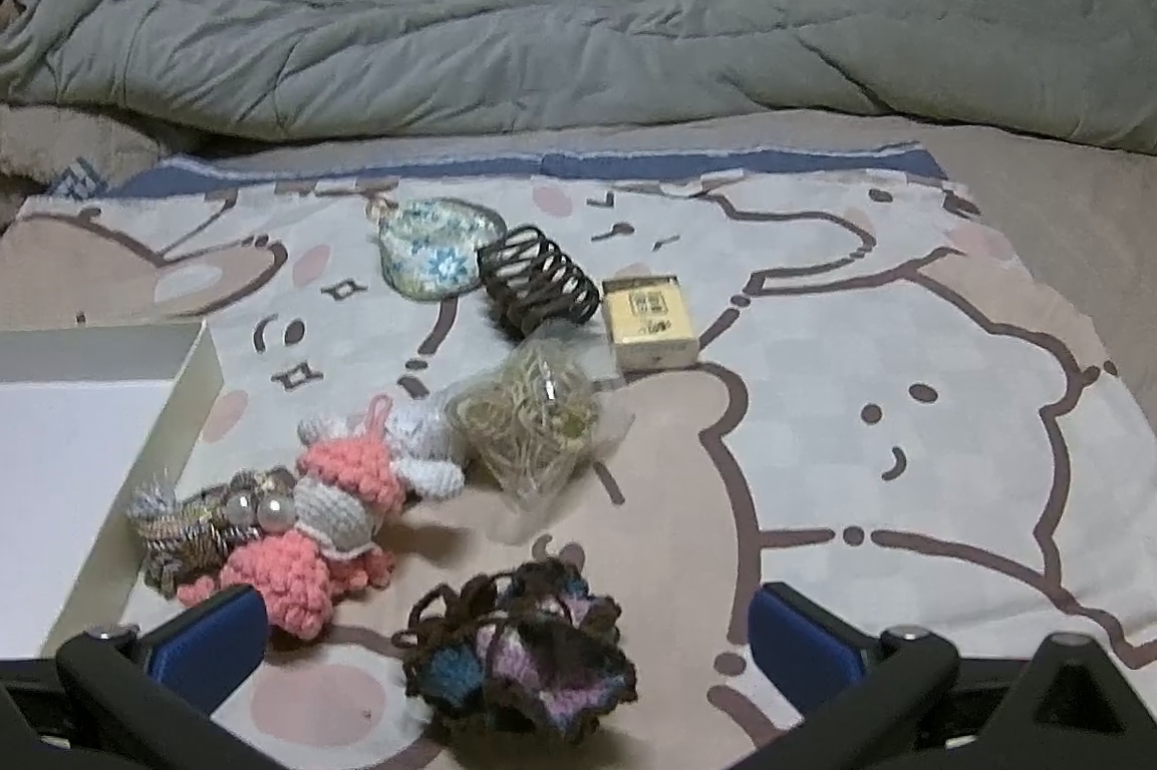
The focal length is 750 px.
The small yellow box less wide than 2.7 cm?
nope
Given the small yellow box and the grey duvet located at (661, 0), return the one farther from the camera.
the grey duvet
